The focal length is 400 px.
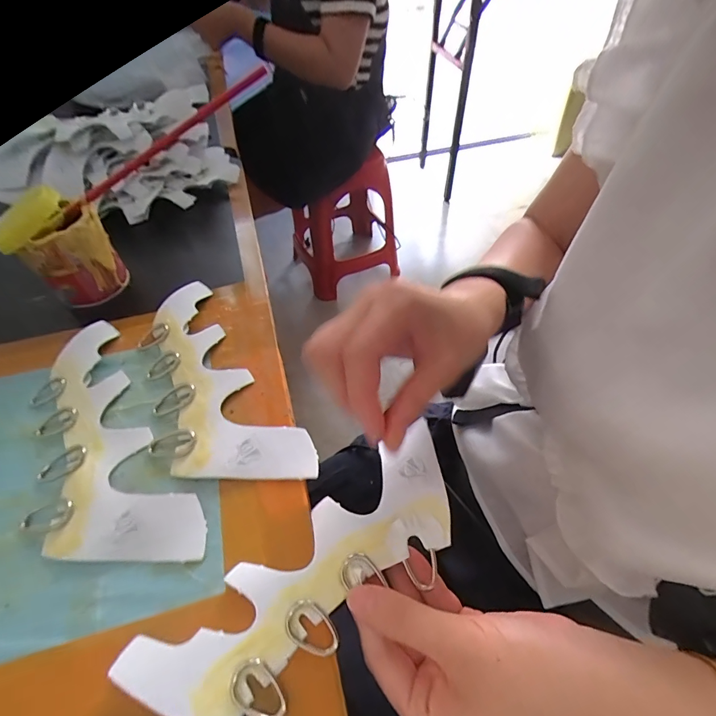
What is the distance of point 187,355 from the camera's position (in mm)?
315

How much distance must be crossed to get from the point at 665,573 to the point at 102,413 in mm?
372

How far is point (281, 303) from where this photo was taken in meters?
1.441

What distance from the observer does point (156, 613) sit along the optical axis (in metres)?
0.209

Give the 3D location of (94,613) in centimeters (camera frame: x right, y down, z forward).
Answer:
(-14.3, 13.9, 20.9)

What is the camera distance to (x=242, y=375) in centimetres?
30.1

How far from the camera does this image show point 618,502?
24.9cm

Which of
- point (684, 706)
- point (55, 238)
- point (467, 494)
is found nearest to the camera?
point (684, 706)

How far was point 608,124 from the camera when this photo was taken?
25.6 cm

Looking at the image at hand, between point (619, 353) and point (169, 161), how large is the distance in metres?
0.475

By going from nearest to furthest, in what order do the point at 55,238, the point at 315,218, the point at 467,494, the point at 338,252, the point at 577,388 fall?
the point at 577,388
the point at 55,238
the point at 467,494
the point at 315,218
the point at 338,252

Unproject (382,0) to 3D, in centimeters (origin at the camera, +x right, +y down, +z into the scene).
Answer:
(5.5, -81.8, 93.5)

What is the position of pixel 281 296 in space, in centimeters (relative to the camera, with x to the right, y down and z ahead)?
(-28.7, -22.5, 147.0)

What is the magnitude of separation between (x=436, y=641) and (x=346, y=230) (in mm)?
1661

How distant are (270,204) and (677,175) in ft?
3.708

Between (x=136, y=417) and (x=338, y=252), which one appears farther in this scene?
(x=338, y=252)

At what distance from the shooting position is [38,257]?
31.4cm

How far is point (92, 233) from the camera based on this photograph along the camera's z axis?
0.331m

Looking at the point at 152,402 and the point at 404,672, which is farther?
the point at 152,402

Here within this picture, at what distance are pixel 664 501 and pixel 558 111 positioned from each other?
2505 mm

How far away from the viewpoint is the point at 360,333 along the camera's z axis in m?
0.195

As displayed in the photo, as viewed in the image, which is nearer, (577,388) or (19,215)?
(577,388)

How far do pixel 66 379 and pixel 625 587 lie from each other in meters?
0.415
